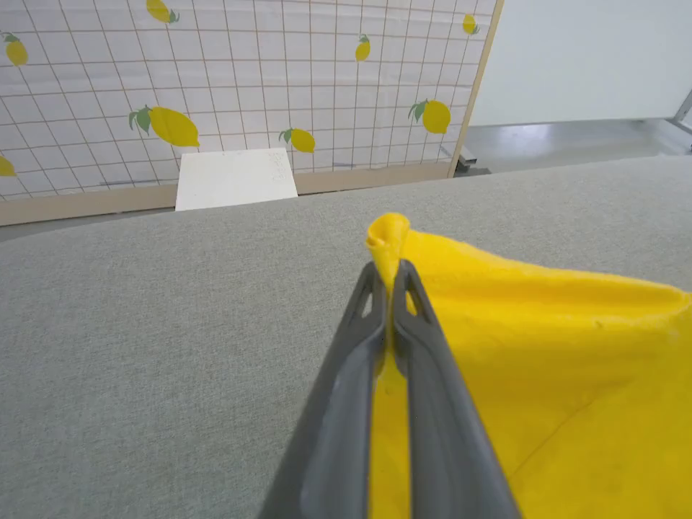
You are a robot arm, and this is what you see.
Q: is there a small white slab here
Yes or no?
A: yes
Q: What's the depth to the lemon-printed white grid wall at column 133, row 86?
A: 648 mm
